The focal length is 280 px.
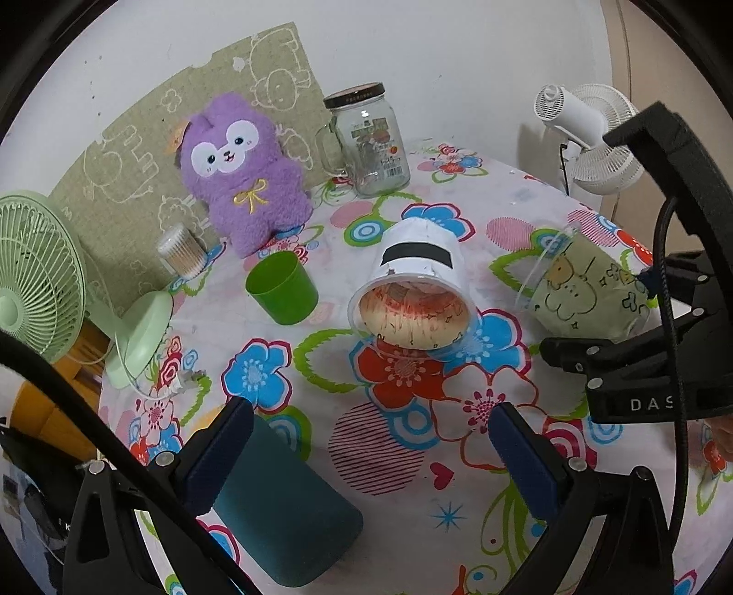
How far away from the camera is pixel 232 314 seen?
281mm

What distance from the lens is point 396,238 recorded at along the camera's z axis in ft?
0.575

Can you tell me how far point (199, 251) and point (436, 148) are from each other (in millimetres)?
408

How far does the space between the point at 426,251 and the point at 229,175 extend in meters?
0.259

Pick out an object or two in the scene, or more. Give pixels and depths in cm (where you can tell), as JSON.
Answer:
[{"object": "green fan", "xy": [32, 275]}, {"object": "dark teal cup", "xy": [284, 508], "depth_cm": 10.8}, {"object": "white paper-wrapped cup", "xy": [417, 284]}, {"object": "purple plush toy", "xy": [243, 174], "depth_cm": 27.3}, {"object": "handle", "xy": [323, 153], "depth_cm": 37.5}, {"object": "white fan", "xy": [591, 133]}]

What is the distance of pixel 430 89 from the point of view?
0.372 meters

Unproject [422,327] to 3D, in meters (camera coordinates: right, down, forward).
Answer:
(0.038, 0.006, 0.200)

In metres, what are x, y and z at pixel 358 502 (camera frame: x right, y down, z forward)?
(-0.007, 0.110, 0.144)

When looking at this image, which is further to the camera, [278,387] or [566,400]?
[278,387]

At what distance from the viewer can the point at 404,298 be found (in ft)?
0.708

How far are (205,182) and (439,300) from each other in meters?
0.300

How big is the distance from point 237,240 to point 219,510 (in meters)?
0.305

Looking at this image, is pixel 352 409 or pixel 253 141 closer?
pixel 352 409

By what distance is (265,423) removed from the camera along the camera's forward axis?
6.23 inches

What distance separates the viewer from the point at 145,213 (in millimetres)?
304

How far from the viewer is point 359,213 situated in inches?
12.68

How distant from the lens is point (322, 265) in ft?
0.926

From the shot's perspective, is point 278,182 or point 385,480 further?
point 278,182
